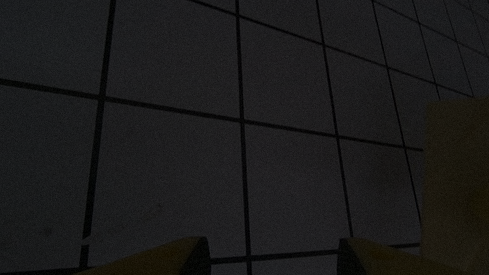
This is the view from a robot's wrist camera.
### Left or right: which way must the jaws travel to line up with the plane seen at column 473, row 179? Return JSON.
{"result": "right"}

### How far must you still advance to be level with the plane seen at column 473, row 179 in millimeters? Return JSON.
{"result_mm": 123}

